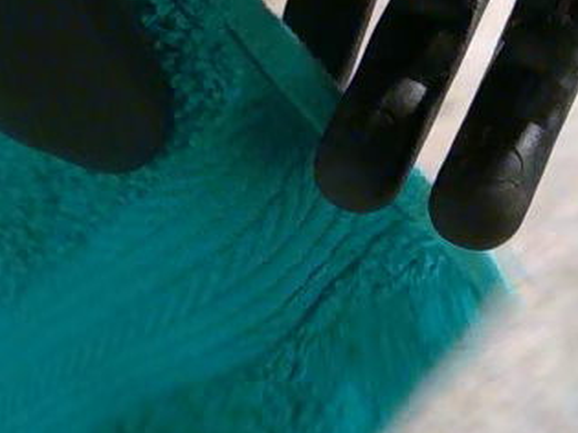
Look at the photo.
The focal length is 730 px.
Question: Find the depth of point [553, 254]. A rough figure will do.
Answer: Depth: 66 cm.

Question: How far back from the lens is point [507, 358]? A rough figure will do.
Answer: Looks like 62 cm.

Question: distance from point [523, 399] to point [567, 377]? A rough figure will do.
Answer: Around 5 cm.

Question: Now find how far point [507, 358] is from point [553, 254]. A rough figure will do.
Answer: Roughly 11 cm.

